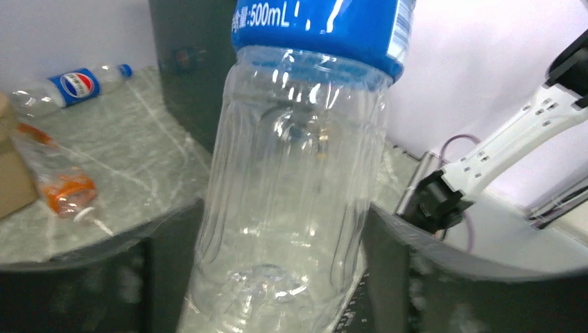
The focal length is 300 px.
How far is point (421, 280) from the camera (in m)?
0.074
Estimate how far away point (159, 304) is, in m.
0.097
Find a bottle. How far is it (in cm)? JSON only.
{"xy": [52, 94], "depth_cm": 57.1}
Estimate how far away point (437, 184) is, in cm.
50.5
